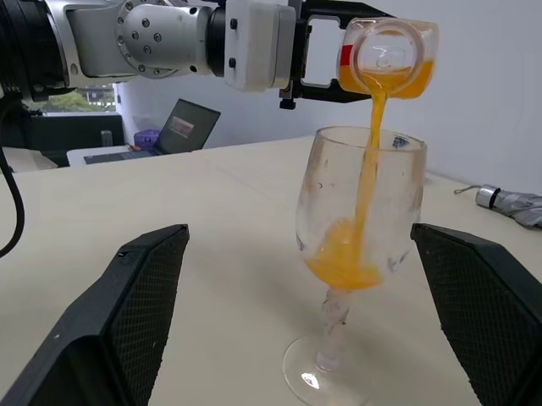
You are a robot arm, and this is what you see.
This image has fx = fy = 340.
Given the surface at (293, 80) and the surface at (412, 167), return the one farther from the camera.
The surface at (293, 80) is deeper.

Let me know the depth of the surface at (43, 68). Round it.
Depth: 23cm.

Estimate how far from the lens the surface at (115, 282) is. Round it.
Maybe 7cm.

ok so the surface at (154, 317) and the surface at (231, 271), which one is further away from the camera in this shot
Probably the surface at (231, 271).

